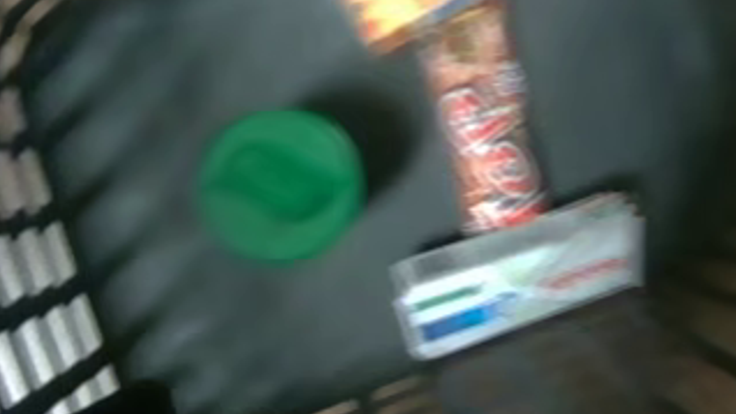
Camera distance of point (480, 283)? No need to be exact.
Answer:
Close to 37 cm.
If I'm looking through this camera, how far away is point (491, 410)? No need to be exact.
Answer:
It's about 33 cm away.
What is the true 3D distance from point (649, 40) to point (251, 202)? No need to be exact.
Answer:
Around 25 cm, point to point.
How far from the camera would you say point (693, 366) is? No need to be exact.
Answer:
The depth is 30 cm.
Depth-wise, which is further back, point (251, 202) or point (452, 253)?
Answer:
That's point (452, 253).
Please tell me the depth of point (649, 40) as seen from the camera. No need to be exact.
Answer:
I'd say 41 cm.
